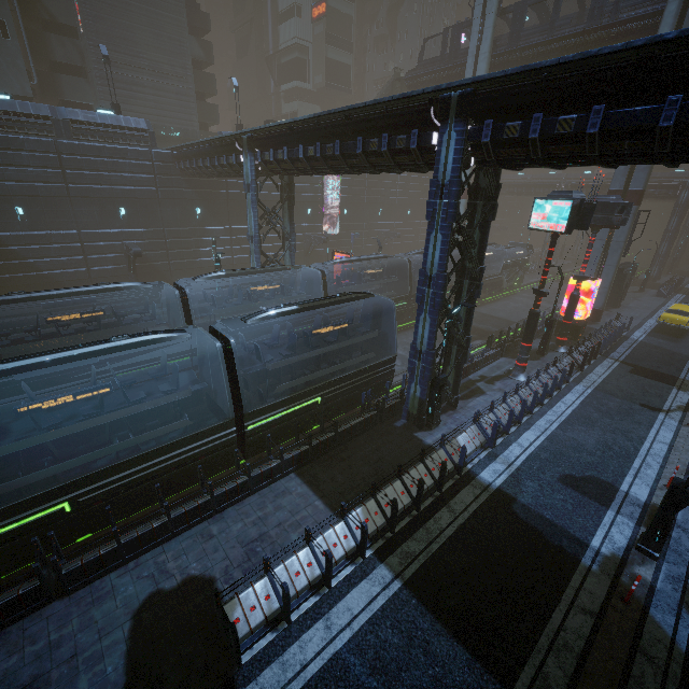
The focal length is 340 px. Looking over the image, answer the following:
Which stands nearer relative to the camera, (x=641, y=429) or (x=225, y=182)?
(x=641, y=429)

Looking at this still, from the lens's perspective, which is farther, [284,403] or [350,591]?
[284,403]

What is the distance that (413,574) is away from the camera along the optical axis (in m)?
9.09

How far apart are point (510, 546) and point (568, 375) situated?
12.4 metres

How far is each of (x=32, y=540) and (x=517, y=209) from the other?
8264cm

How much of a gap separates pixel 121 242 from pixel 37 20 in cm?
2351

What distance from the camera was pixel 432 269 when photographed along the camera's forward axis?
1250 centimetres

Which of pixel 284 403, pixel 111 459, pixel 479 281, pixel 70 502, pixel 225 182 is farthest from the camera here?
pixel 225 182

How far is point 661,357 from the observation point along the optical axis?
74.5ft

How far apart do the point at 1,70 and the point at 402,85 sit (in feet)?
121

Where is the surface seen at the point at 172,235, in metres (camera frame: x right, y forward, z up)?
(-15.14, 30.38, 9.63)

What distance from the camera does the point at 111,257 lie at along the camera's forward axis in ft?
91.8

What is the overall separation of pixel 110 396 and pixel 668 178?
7520cm

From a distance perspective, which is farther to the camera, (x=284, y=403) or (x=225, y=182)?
(x=225, y=182)

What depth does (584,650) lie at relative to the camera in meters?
7.69

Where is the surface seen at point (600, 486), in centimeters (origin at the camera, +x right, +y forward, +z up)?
(903, 1217, -500)

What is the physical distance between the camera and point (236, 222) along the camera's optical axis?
111 ft

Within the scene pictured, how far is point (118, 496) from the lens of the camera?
992cm

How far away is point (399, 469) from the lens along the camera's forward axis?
1100cm

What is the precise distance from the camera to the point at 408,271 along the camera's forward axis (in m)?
26.3

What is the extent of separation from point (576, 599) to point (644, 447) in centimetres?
886

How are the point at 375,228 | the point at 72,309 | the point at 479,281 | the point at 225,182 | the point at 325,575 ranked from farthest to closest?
the point at 375,228
the point at 225,182
the point at 72,309
the point at 479,281
the point at 325,575

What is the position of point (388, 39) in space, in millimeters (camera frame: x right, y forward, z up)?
(7993, 63156, 55952)
